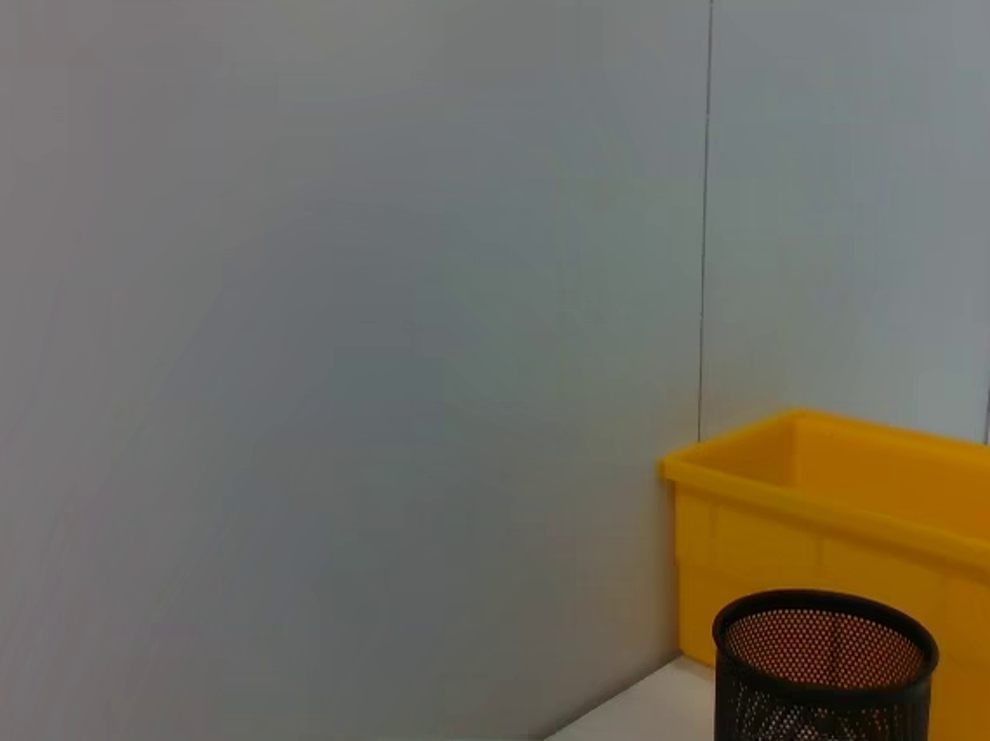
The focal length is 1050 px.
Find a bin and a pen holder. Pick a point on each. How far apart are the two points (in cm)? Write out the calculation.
Bin: pixel (834, 512), depth ≈ 49.6 cm
Pen holder: pixel (827, 693), depth ≈ 36.5 cm
Difference across the image ≈ 5.9 cm
Depth difference = 49.6 - 36.5 = 13.1 cm
Straight-line distance = √(difference across the image² + depth difference²) = √(5.9² + 13.1²) = 14.4 cm
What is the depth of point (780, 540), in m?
0.53
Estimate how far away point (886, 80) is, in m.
0.68
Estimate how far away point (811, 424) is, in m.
0.64
